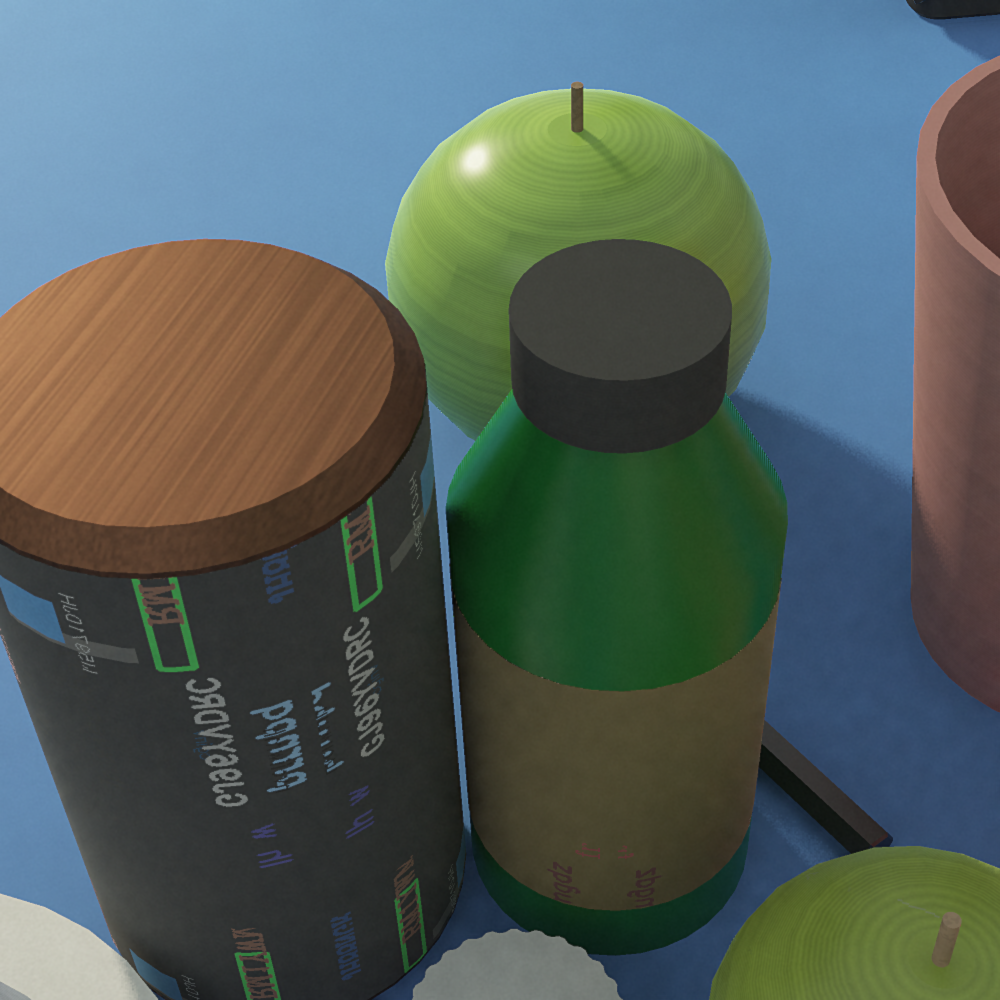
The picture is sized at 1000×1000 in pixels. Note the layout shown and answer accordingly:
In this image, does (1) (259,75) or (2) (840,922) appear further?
(1) (259,75)

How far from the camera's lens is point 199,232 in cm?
45.7

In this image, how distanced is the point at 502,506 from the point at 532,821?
0.063m

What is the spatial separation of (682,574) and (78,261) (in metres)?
0.259

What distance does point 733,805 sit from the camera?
0.286 meters

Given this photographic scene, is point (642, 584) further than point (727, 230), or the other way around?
point (727, 230)

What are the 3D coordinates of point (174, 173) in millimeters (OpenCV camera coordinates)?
(-90, -90, 476)

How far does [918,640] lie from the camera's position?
35.1 centimetres

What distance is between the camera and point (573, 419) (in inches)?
9.03

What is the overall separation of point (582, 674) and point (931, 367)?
92 millimetres

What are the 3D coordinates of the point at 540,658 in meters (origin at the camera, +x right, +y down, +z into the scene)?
(0.006, 0.023, 0.250)

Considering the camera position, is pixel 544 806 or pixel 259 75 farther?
pixel 259 75

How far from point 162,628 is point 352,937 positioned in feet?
0.275

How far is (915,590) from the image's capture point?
1.140ft

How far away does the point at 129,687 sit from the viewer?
227mm

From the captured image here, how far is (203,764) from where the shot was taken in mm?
238

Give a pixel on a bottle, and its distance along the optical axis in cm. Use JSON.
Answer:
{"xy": [615, 604], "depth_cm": 24.1}

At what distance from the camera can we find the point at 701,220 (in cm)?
34.3
